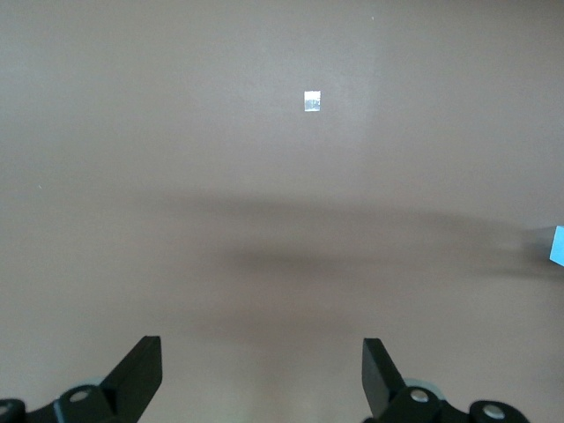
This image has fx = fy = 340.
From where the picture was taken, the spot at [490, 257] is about 57.9 centimeters away.
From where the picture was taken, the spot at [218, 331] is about 63.3 centimeters away.
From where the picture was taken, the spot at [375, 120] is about 53.4 centimeters away.
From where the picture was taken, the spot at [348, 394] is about 65.5 centimeters away.
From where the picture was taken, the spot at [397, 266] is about 59.0 centimeters away.
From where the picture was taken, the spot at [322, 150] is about 54.8 centimeters away.
